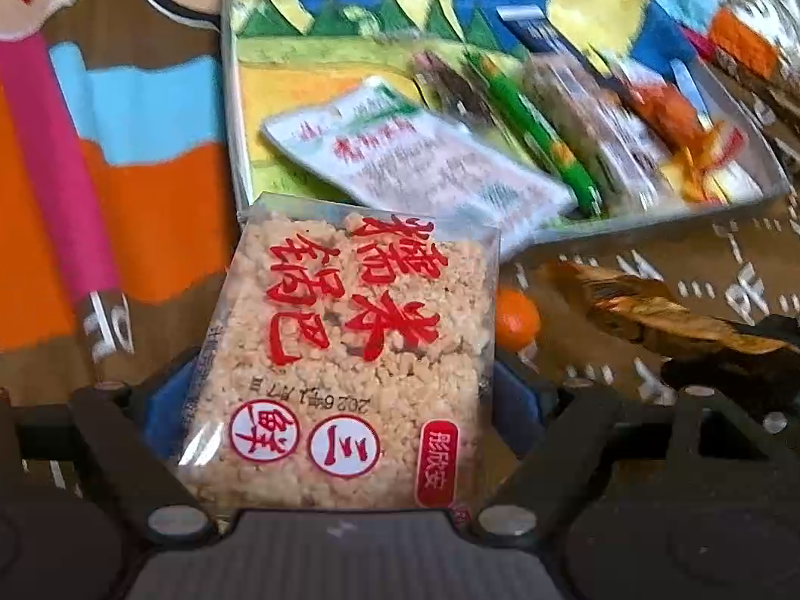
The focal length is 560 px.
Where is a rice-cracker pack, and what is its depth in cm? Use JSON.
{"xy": [343, 355], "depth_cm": 13.0}
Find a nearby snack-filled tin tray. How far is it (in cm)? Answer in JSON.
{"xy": [775, 193], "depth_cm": 28.5}
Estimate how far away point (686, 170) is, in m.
0.333
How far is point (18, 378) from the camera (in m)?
0.184
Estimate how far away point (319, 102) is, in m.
0.342
